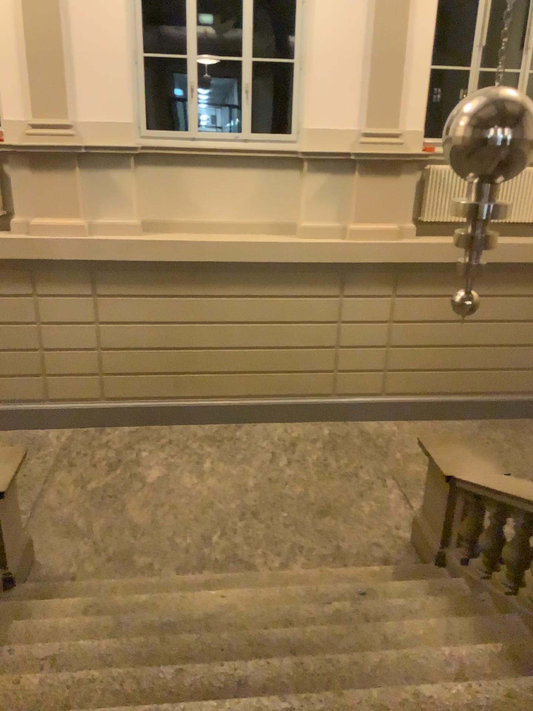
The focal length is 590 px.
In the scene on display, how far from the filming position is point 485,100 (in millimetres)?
3555

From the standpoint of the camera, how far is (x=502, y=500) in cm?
371

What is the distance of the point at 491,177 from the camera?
3797mm

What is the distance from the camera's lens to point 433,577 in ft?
13.5

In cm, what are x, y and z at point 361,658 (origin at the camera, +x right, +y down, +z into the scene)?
(47, 154, 290)

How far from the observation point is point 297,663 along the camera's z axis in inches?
114

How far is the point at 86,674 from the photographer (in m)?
2.83

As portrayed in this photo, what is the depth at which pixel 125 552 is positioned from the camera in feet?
15.4

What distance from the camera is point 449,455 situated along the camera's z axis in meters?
4.36

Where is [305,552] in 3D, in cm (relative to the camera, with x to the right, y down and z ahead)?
(32, 164, 469)

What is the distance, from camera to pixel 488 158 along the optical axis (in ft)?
11.9

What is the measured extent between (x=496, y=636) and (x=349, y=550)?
1.67 meters

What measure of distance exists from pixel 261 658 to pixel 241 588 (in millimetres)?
991

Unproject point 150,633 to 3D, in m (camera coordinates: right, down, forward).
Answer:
(-0.64, 1.59, 3.27)
